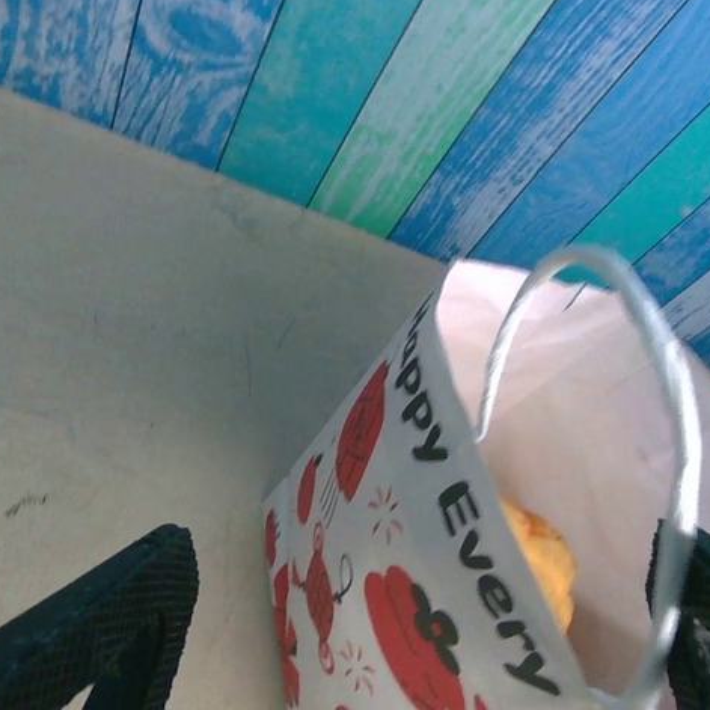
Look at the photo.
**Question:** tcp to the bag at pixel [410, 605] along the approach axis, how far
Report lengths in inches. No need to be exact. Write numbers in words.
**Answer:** Three inches

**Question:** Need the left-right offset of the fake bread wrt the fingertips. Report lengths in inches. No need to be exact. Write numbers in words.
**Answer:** Two inches right

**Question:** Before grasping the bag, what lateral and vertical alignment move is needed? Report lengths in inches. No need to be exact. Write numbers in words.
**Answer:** Zero inches left, four inches down

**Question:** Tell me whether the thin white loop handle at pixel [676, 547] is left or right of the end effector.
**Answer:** Right

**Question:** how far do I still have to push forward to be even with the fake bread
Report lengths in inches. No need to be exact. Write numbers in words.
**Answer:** Four inches

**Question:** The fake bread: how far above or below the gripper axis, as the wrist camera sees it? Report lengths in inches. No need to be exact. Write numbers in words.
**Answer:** Five inches down

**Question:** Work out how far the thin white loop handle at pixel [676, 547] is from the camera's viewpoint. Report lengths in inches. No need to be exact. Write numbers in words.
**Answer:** Three inches

